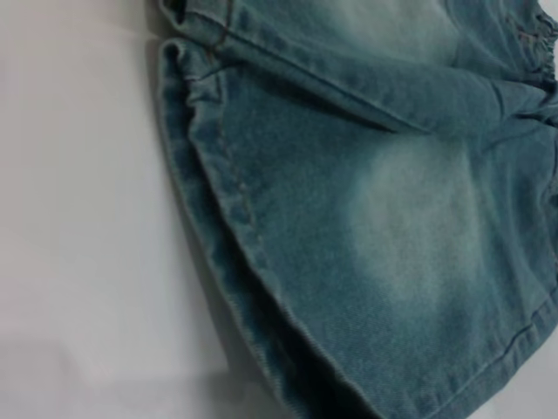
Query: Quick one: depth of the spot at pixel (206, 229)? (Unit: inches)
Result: 7.4 inches
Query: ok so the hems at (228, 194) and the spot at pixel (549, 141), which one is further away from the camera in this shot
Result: The spot at pixel (549, 141)
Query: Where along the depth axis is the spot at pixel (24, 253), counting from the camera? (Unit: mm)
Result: 145 millimeters
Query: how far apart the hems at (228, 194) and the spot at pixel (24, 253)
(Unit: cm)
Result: 7.3 centimeters
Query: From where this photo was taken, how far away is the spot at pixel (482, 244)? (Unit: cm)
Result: 35.2 centimeters
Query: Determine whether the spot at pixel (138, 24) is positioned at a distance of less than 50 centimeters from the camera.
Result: Yes
